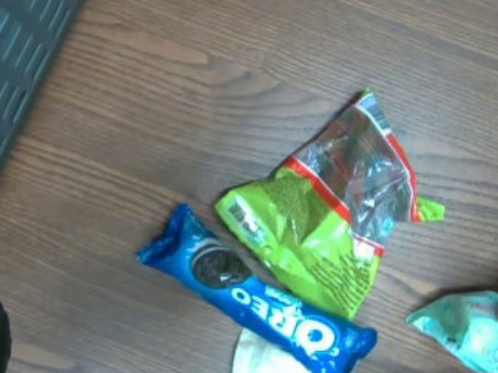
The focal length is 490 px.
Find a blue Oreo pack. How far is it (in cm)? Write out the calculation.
Pixel: (315, 335)
Edge pixels: (166, 232), (354, 362)
Size in pixels = √((354 − 166)² + (362 − 232)²) = 229 px
True size ≈ 17.9 cm
Distance from the camera = focal length × true size / size in pixels = 490 × 17.9 / 229 = 38.3 cm
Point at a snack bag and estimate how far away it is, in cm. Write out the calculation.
Pixel: (311, 216)
Edge pixels: (271, 269), (409, 166)
Size in pixels = √((409 − 271)² + (269 − 166)²) = 172 px
True size ≈ 13.8 cm
Distance from the camera = focal length × true size / size in pixels = 490 × 13.8 / 172 = 39.3 cm
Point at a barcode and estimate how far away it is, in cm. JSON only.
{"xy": [367, 104], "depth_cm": 39.6}
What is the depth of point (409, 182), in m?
0.38
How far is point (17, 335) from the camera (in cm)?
40.1
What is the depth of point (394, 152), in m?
0.38
